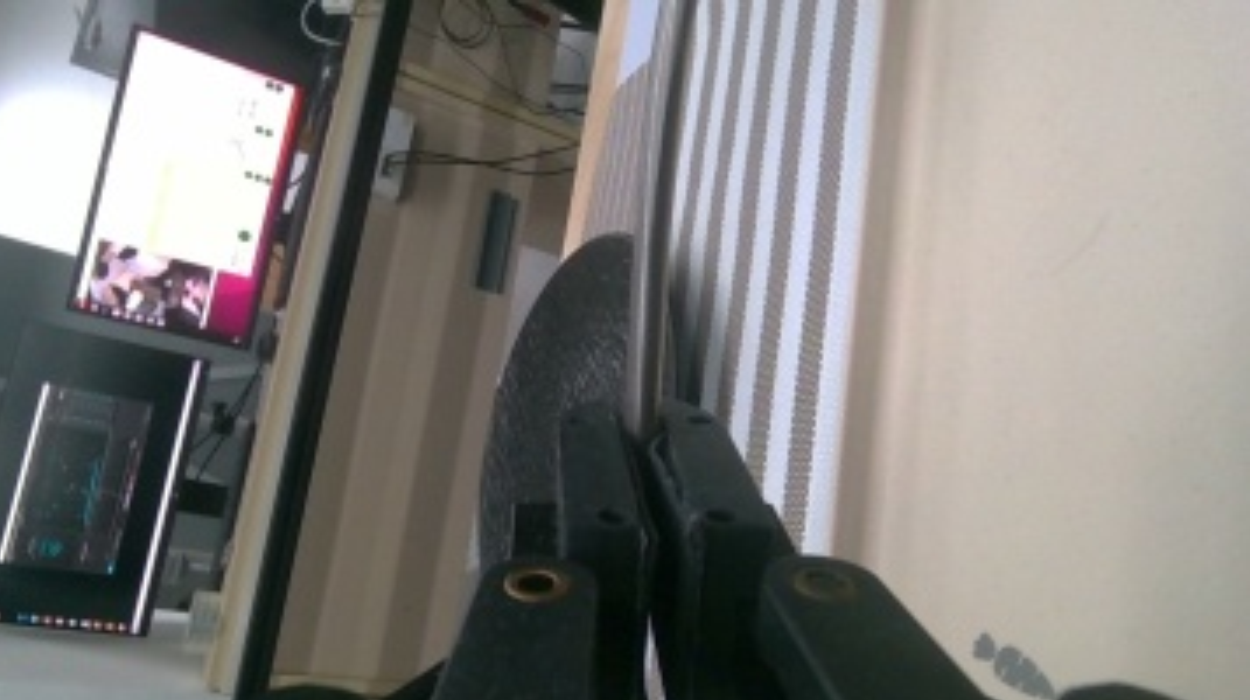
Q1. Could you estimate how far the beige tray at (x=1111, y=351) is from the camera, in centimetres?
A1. Estimated at 16 centimetres.

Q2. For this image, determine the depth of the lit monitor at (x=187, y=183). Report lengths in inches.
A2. It's 62 inches away.

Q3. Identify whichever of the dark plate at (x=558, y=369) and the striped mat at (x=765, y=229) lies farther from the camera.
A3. My answer is the dark plate.

